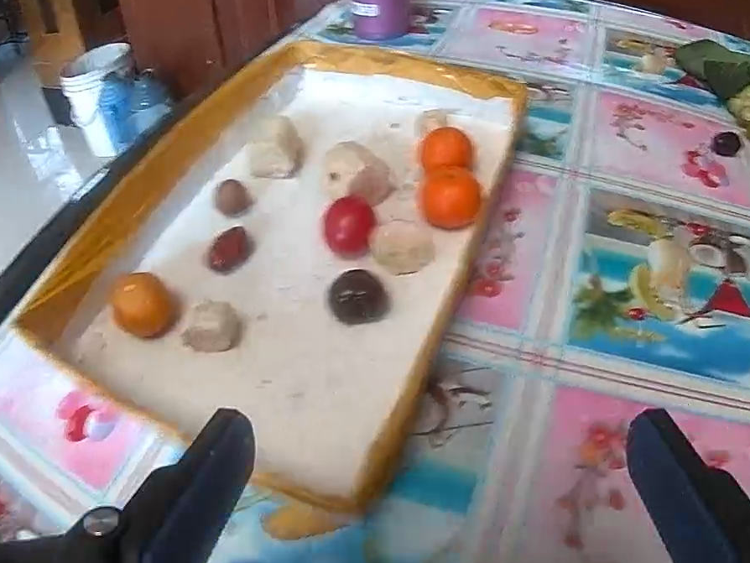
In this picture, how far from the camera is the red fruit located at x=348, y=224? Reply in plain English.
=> Its depth is about 25.6 cm.
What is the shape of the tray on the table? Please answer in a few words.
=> Rectangular, with raised edges
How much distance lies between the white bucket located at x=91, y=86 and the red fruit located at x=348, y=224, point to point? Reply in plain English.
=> Close to 174.1 cm.
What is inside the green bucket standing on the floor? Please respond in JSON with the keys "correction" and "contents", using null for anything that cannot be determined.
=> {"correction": "The bucket on the floor is white, not green.", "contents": null}
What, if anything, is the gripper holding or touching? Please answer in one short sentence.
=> The gripper does not appear to be holding or touching anything.
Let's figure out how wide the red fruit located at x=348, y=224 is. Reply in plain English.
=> roughly 2.7 cm
